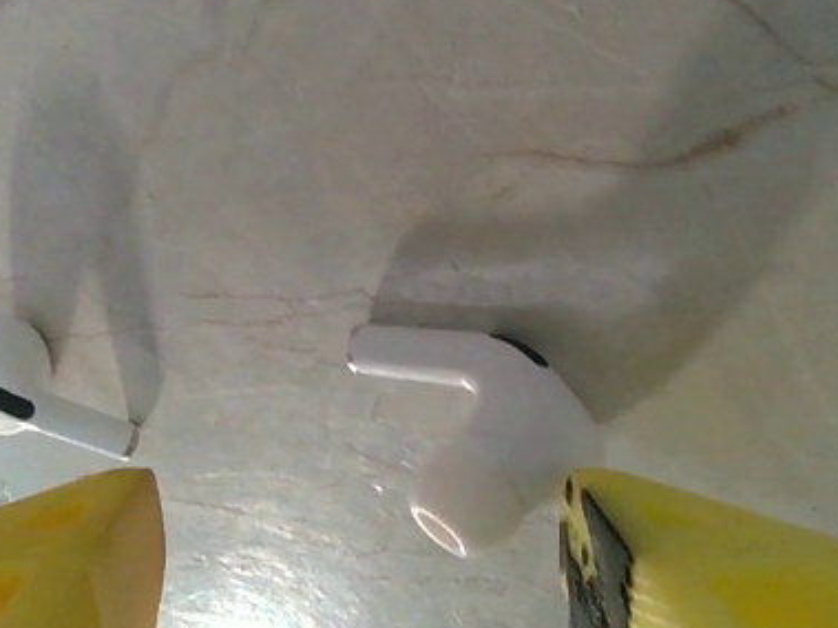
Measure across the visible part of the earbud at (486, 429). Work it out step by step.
Actual size ≈ 2.3 cm
Endpoints: (445, 330), (523, 518)
Size in pixels = sqrt((523 - 445)^2 + (518 - 330)^2) = 204 px
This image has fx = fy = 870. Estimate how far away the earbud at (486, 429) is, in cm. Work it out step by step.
Depth = focal length * actual size / size in pixels = 870 * 2.3 / 204 = 9.8 cm
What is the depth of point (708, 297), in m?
0.089
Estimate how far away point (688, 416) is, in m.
0.096
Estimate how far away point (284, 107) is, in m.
0.104
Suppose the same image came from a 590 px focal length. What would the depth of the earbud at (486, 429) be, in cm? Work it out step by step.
Depth = focal length * actual size / size in pixels = 590 * 2.3 / 204 = 6.7 cm
